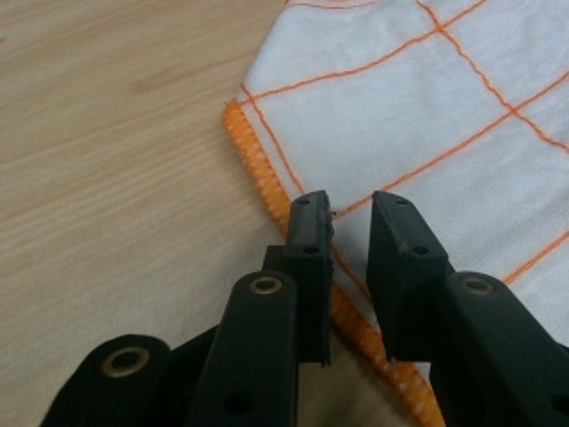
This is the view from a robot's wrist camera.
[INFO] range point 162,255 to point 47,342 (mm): 37
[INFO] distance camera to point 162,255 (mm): 118
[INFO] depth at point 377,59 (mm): 150
